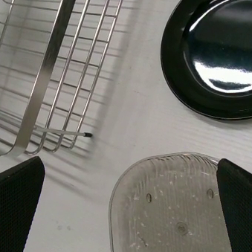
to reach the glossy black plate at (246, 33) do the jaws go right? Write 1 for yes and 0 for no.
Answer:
1
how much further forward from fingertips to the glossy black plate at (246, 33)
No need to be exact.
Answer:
Close to 6in.
